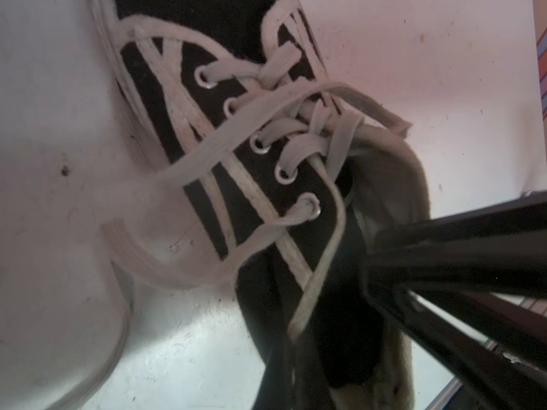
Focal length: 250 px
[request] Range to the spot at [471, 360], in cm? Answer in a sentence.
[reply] Measured from the camera, the spot at [471, 360] is 7.3 centimetres away.
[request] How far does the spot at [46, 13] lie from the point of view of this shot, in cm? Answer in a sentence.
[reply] Measured from the camera, the spot at [46, 13] is 10.5 centimetres away.
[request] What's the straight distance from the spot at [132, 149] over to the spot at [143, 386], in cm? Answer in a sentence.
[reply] Between the spot at [132, 149] and the spot at [143, 386], the distance is 10.6 centimetres.
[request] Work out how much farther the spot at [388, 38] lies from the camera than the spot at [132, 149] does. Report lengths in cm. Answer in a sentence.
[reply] In this image, the spot at [388, 38] is behind the spot at [132, 149] by roughly 8.0 centimetres.
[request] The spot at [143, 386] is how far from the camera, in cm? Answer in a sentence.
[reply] Relative to the camera, the spot at [143, 386] sits at a depth of 12.5 centimetres.
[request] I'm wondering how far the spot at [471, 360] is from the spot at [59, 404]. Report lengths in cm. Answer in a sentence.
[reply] A straight line from the spot at [59, 404] to the spot at [471, 360] would be 15.7 centimetres long.
